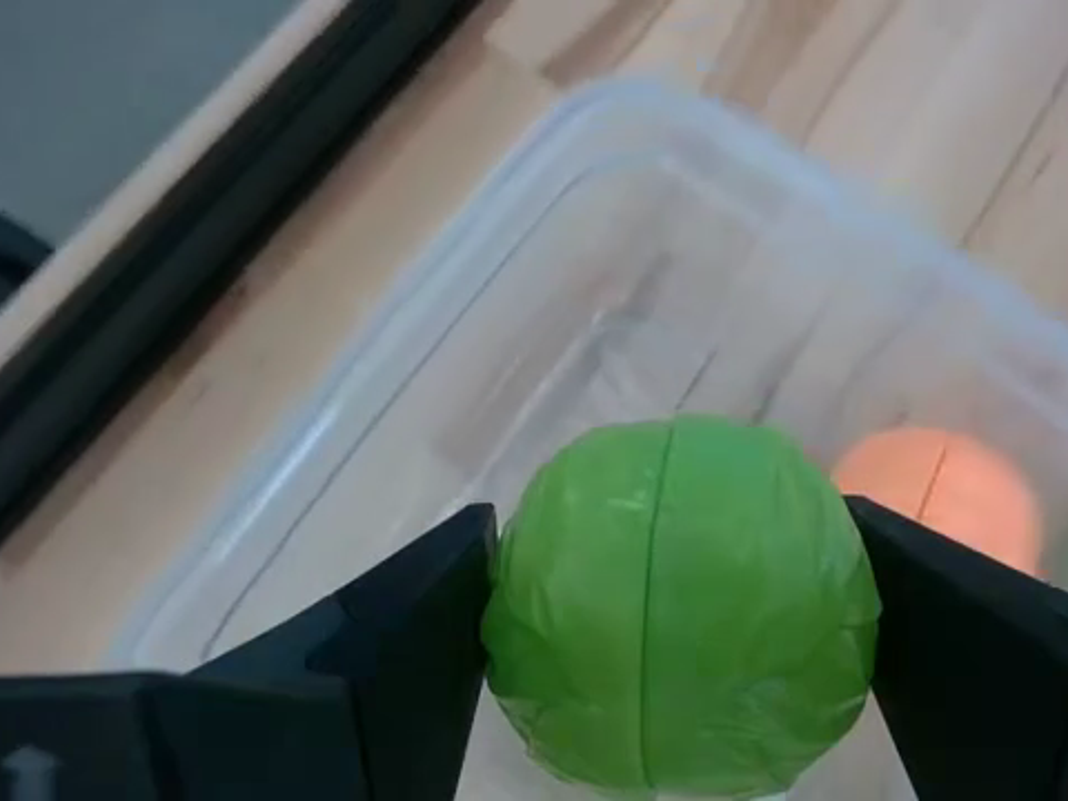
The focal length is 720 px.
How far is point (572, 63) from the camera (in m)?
0.231
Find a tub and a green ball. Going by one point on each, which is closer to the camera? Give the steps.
Tub: at (434, 423), depth ~ 19.9 cm
Green ball: at (673, 599), depth ~ 7.6 cm
Compare the depths: 7.6 < 19.9
Closer to the camera: green ball
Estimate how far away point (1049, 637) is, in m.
0.063
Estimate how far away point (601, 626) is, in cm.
7.8
